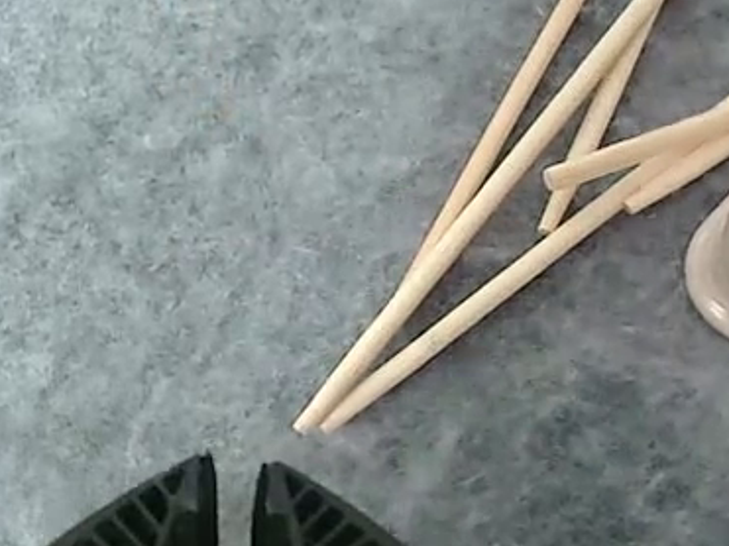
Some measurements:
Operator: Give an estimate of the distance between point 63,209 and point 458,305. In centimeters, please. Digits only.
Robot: 11.9
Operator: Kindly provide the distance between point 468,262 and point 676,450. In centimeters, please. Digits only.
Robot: 6.6
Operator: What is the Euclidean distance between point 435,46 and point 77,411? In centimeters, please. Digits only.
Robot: 14.3
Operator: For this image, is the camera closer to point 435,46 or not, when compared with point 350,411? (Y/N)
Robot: N
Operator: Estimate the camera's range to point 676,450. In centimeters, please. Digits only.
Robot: 20.3
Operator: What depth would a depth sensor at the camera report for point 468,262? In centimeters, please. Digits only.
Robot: 22.9
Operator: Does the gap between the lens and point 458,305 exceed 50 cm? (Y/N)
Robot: N
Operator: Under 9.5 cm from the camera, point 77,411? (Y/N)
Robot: N
